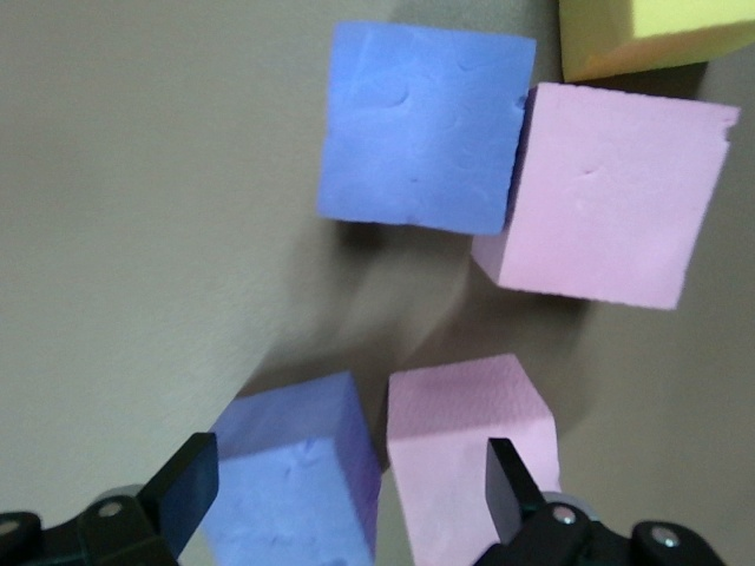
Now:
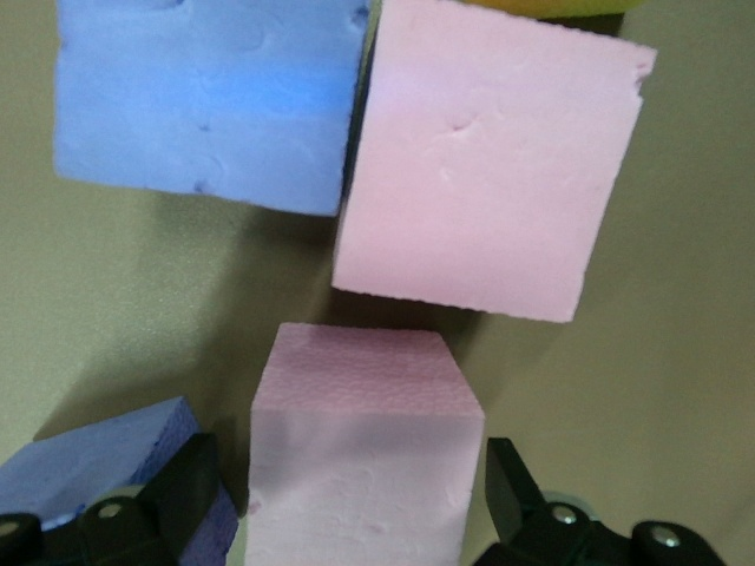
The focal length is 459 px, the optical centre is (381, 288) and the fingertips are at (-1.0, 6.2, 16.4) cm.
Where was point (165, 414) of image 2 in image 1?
[334, 385]
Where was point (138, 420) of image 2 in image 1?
[313, 388]
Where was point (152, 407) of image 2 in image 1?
[325, 378]
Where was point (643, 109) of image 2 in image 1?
[729, 150]
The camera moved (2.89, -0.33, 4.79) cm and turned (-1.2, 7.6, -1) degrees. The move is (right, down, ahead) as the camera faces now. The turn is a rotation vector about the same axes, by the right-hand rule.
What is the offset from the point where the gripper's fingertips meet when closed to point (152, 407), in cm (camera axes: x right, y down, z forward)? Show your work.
In image 1: (325, 378)
Lens distortion: small
Corrected for the turn = (325, 378) rotated by (1.2, -7.6, 1) degrees = (261, 369)
Disparity in x = 261 − 152 = 109 px
Pixels from centre = 261 − 381 = -120 px
Depth = (focal length × move right − pixels from centre × move ahead) / disparity = (459 × 2.89 − (-120) × 4.79) / 109 = (1326.51 − (-574.8)) / 109 = 1901.31 / 109 = 17.4 cm
Right of the camera = (x − centre x) × depth / focal length = (152 − 381) × 17.4 / 459 = -8.7 cm
Down from the camera = (y − centre y) × depth / focal length = (407 − 288) × 17.4 / 459 = 4.5 cm
Offset = (right, down, depth) − fingertips = (-8.7, 4.5, 17.4) − (-1.0, 6.2, 16.4) = (-7.7, -1.7, 1.0) cm
Is that point where the fingertips would close? no
